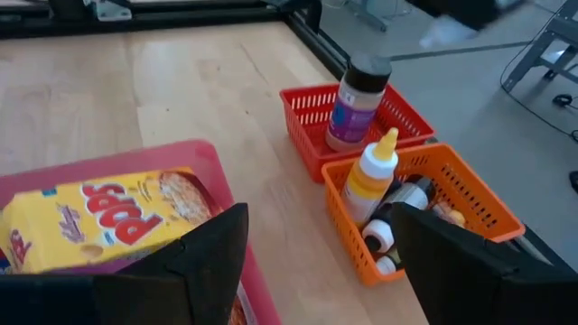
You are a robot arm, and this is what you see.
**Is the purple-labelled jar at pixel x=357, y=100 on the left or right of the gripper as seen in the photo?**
right

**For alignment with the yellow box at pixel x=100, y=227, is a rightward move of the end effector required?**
no

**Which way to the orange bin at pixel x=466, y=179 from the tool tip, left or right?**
right

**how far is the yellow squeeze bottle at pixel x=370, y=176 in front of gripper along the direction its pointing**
12 centimetres

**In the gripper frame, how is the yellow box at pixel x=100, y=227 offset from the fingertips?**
left by 13 centimetres, down by 5 centimetres, forward by 6 centimetres

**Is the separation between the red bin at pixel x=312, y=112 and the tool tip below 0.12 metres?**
no

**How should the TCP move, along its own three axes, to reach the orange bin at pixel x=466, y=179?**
right by 17 centimetres, down by 6 centimetres, forward by 17 centimetres

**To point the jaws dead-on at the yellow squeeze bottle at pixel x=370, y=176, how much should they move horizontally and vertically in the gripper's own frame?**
right by 5 centimetres, down by 3 centimetres

